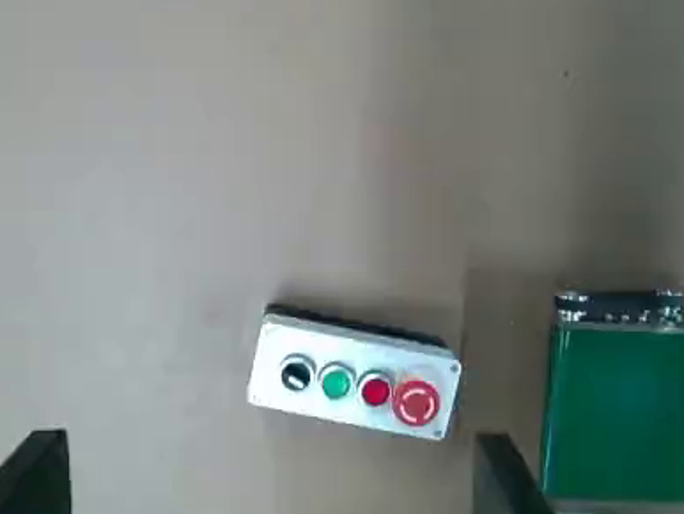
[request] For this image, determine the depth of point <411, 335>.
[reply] Somewhere near 64 cm.
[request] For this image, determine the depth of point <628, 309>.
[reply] Somewhere near 61 cm.
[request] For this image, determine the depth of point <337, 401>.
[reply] Somewhere near 57 cm.
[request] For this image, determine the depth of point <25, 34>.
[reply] Somewhere near 57 cm.
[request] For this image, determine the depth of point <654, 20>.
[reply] Somewhere near 61 cm.
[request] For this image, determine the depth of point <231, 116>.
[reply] Somewhere near 60 cm.
